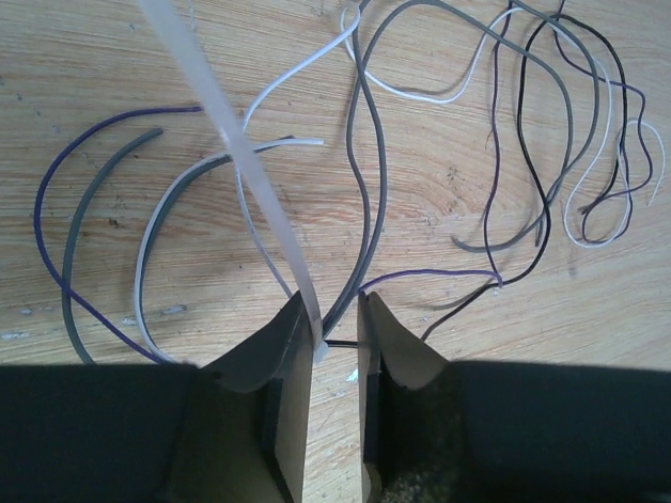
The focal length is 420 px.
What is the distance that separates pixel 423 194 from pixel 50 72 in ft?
0.607

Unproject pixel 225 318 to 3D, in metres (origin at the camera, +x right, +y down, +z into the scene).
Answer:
(-0.049, 0.030, 0.186)

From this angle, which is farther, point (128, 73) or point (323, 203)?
point (323, 203)

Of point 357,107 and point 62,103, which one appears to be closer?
point 62,103

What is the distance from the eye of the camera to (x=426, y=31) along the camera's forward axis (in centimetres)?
24.0

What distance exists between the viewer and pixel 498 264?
28.9cm

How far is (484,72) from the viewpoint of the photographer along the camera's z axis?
10.59 inches

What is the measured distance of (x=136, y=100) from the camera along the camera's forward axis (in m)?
0.161

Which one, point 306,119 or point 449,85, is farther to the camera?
point 449,85

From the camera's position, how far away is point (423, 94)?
0.242 metres

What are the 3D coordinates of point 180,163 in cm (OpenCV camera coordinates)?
(-6.4, -3.6, 17.1)

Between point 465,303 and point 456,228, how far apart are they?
5.0 centimetres

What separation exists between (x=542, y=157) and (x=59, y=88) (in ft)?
0.983

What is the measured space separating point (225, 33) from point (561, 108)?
26.2 centimetres

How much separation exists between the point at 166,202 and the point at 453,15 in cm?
20.3

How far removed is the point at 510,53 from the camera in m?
0.282

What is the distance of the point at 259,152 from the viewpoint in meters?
0.189

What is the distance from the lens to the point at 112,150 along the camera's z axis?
157 mm

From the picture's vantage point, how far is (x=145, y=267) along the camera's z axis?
16.6cm

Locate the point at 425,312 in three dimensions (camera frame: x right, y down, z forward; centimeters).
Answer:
(5.5, 3.7, 25.4)

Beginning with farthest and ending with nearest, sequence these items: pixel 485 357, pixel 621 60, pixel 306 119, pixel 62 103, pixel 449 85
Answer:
pixel 621 60
pixel 485 357
pixel 449 85
pixel 306 119
pixel 62 103

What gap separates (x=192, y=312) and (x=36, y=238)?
0.206 ft

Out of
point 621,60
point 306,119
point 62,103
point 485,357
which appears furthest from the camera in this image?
point 621,60
